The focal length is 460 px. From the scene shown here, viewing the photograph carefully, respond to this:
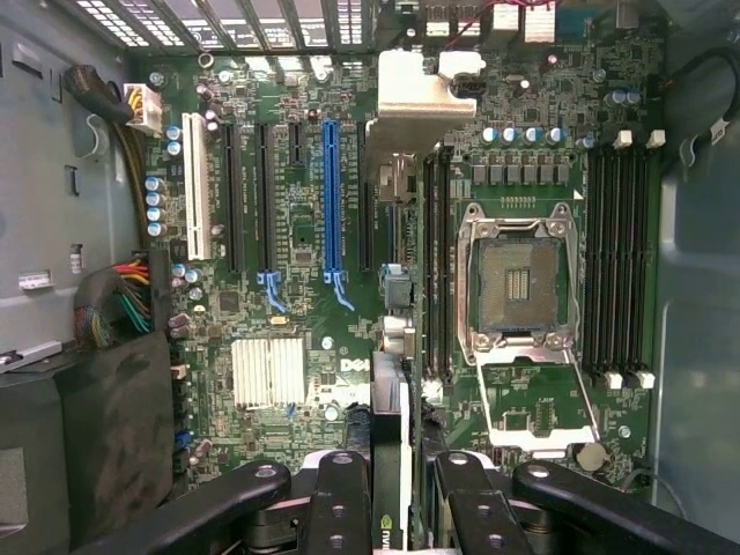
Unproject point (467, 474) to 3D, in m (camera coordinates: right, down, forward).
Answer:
(0.022, 0.043, 0.102)

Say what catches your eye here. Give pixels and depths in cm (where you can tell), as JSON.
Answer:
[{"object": "motherboard", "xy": [278, 300], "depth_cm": 28.7}, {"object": "gpu", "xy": [391, 399]}, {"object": "white heatsink", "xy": [269, 372], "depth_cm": 28.8}, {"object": "open processor socket", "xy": [520, 278], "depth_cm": 28.7}]

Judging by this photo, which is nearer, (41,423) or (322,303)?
(41,423)

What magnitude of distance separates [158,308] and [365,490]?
216 mm

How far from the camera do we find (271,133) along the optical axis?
10.93 inches

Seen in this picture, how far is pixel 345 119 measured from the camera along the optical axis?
0.913ft

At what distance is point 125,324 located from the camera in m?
0.257

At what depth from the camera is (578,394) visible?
0.969ft

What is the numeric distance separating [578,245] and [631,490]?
6.73 inches

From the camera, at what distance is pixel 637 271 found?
0.933 ft

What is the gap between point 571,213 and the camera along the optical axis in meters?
0.285

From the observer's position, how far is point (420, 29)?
26.4 centimetres

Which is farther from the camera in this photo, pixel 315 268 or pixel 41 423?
pixel 315 268

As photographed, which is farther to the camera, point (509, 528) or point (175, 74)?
point (175, 74)

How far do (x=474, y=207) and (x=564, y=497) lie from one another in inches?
8.43

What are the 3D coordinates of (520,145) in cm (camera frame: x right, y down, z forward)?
(9.4, -8.5, 28.1)

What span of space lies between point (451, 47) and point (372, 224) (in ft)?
0.381

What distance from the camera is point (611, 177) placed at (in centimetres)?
28.0
